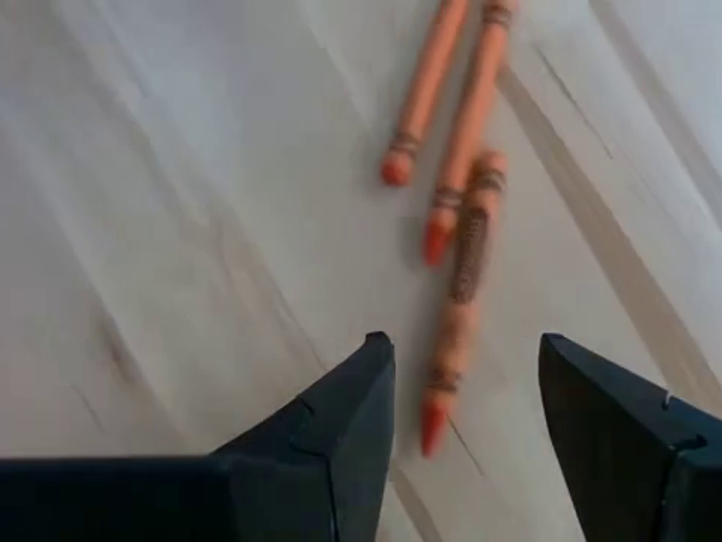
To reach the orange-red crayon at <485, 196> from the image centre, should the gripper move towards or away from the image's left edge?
away from
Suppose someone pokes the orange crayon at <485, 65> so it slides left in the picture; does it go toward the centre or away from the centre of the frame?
toward the centre
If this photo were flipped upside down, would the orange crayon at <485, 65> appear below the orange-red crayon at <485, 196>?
yes
